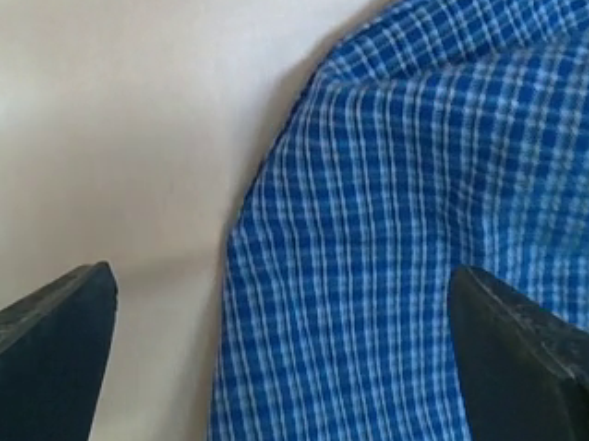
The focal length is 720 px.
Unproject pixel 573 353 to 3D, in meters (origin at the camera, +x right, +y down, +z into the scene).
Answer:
(0.036, 0.017, 0.094)

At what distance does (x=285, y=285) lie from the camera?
0.197 meters

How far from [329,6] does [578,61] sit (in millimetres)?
72

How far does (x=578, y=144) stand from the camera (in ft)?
0.534

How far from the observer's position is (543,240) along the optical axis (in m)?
0.190

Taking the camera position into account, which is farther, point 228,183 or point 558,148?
point 228,183

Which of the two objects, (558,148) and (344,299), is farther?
(344,299)

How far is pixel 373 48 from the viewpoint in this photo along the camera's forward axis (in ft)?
0.634

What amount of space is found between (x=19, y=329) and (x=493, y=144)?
0.374 feet

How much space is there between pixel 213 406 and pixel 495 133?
0.102 meters

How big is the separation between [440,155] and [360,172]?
0.070 feet

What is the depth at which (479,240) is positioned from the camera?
0.617ft

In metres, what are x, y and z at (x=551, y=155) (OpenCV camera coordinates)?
(0.060, -0.015, 0.166)

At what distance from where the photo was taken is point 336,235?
195 mm

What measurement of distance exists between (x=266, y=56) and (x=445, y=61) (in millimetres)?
49

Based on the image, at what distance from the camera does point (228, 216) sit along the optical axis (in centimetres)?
20.1

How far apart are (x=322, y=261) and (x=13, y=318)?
100mm

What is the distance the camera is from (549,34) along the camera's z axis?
20.2cm

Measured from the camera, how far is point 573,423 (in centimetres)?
8.2

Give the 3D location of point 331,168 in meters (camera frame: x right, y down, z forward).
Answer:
(0.010, -0.014, 0.189)
